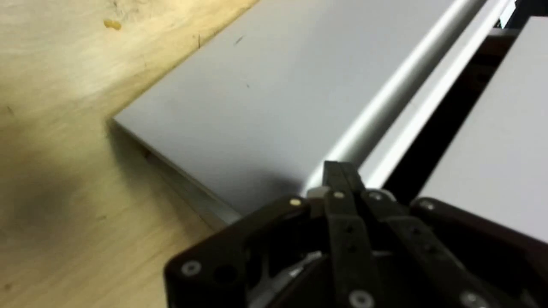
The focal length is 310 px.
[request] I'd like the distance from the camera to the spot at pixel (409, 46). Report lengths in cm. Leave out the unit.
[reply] 24.3
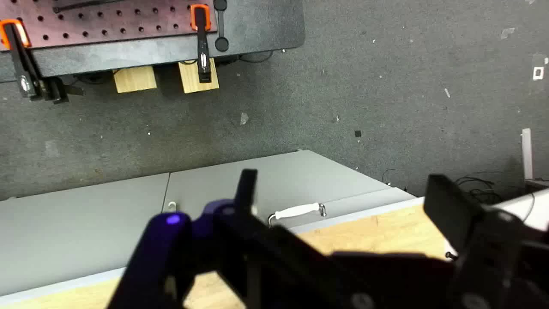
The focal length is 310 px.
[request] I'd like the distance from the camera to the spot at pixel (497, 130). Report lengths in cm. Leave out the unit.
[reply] 173.6
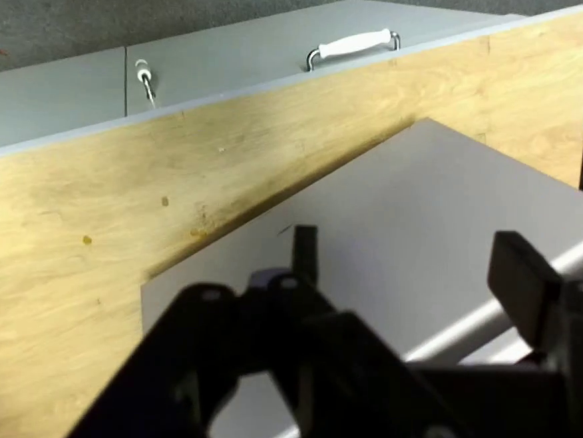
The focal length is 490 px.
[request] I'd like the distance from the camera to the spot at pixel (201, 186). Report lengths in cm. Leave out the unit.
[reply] 56.6
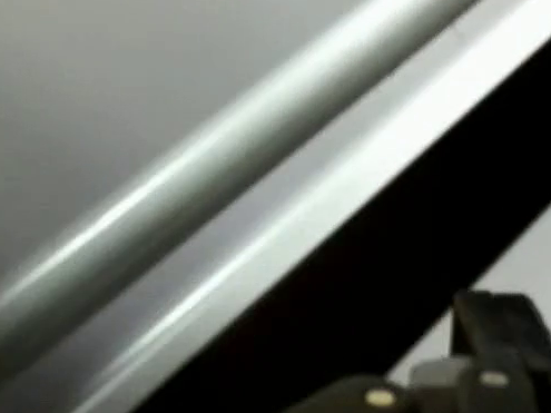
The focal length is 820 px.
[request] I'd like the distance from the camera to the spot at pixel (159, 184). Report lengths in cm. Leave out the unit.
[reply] 18.7
